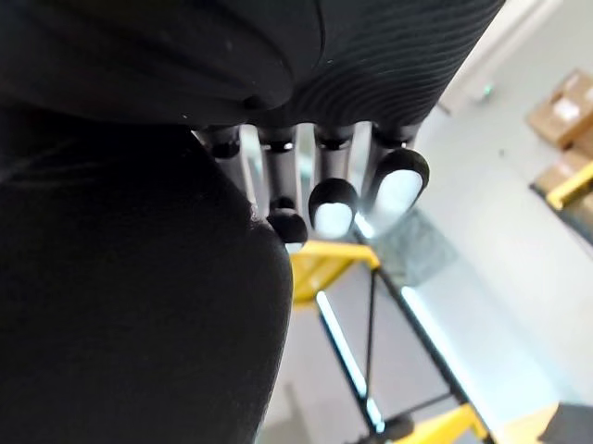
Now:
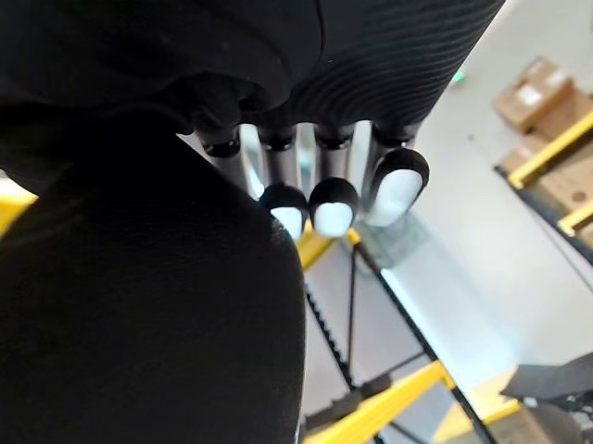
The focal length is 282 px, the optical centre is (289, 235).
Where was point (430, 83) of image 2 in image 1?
on the gripper
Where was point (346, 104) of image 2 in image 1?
on the gripper
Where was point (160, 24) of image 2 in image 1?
on the gripper
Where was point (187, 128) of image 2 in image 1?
on the gripper
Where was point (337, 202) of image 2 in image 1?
moved
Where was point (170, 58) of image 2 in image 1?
on the gripper
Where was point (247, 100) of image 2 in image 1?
on the gripper
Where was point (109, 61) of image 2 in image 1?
on the gripper
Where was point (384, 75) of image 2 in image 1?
on the gripper
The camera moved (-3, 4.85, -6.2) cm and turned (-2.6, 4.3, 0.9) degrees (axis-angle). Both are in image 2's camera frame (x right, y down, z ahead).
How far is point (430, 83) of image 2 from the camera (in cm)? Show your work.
In image 1: it moves with the camera, so can't triangulate
Estimated depth ≈ 7.0 cm
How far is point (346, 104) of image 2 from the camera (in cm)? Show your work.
In image 1: it moves with the camera, so can't triangulate
Estimated depth ≈ 7.7 cm
